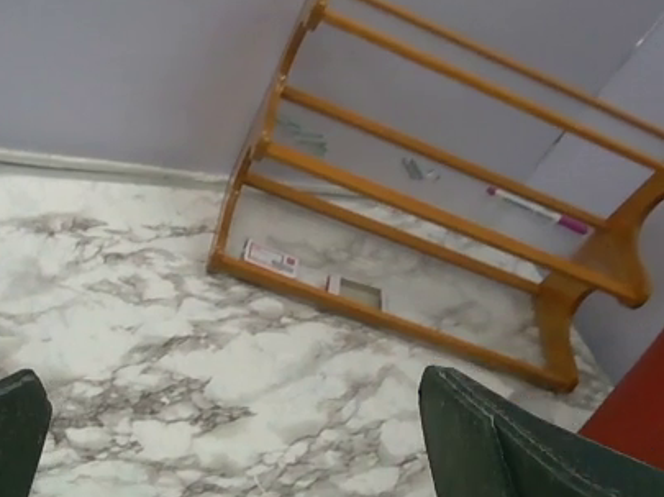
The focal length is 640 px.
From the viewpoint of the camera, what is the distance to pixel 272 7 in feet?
2.369

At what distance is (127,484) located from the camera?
0.521m

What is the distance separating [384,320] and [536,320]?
0.285 m

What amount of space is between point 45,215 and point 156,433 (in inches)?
11.19

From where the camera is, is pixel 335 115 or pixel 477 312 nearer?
pixel 335 115

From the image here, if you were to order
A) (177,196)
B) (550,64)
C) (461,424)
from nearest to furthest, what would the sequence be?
(461,424)
(177,196)
(550,64)

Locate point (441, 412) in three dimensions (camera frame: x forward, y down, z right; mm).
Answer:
(136, 34, 23)

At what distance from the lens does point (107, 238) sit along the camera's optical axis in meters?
0.701

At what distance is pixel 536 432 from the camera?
4.05 inches

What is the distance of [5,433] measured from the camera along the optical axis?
0.115 meters

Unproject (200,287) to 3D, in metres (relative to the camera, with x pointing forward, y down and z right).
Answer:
(0.712, 0.044, -0.148)

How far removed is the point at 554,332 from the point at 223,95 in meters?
0.541

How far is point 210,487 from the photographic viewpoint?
55.5 cm

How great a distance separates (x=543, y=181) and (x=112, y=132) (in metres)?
0.697

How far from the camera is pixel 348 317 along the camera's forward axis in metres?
0.776

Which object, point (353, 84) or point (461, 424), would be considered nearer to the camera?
point (461, 424)

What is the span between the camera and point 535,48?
2.966 feet

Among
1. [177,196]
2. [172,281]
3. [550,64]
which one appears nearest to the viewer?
[172,281]

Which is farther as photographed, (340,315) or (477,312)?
(477,312)

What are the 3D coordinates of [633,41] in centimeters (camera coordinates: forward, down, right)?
(95.9, -28.4, 41.4)

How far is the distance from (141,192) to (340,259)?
0.267m

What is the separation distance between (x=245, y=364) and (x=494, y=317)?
0.398 m

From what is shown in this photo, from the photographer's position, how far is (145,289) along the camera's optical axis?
675 mm
